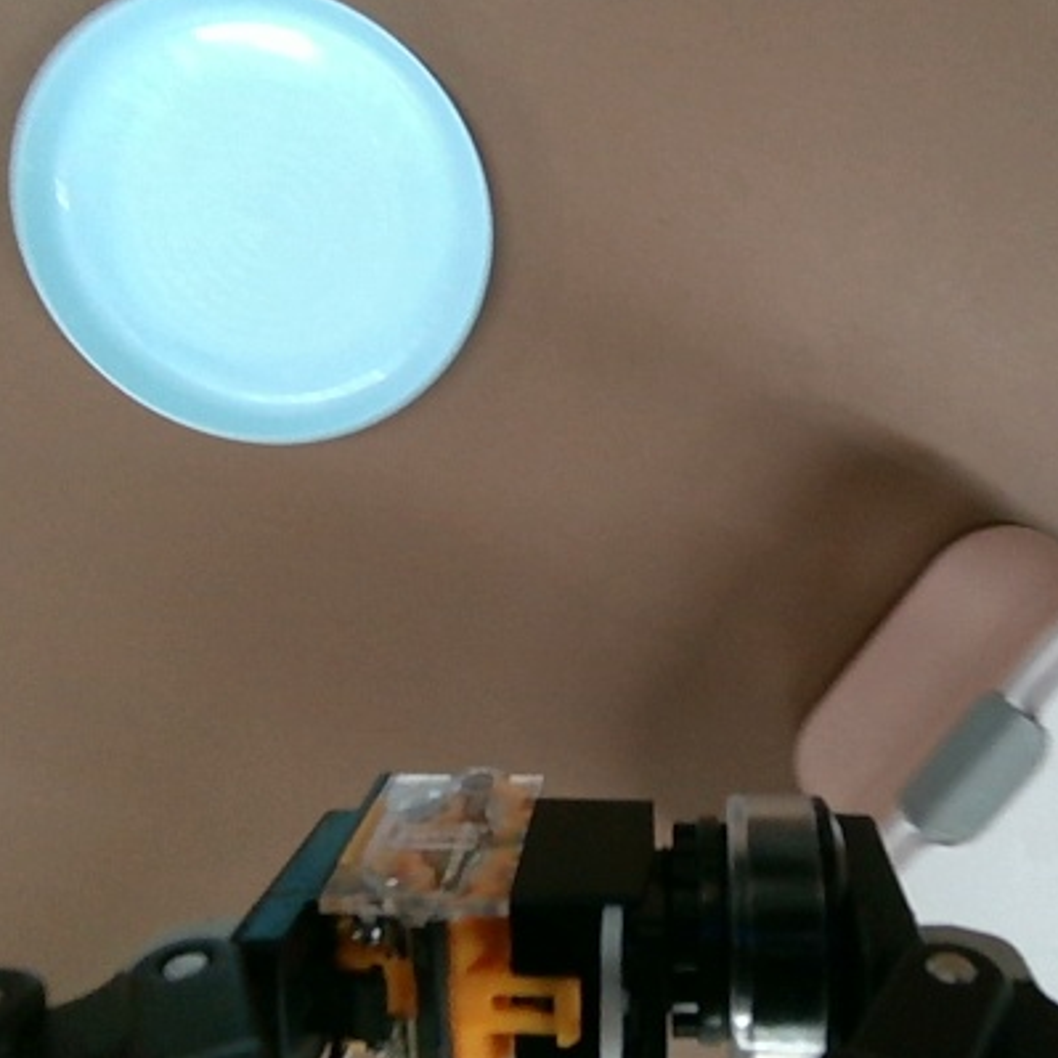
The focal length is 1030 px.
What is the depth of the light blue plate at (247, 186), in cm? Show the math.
True span ≈ 18.4 cm
Edges: (94, 365), (407, 52)
Apparent span = sqrt((407 - 94)^2 + (365 - 52)^2) = 443 px
Depth = focal length * true span / apparent span = 1030 * 18.4 / 443 = 42.8 cm
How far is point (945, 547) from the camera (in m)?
0.562
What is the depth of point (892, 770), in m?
0.468
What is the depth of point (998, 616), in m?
0.471
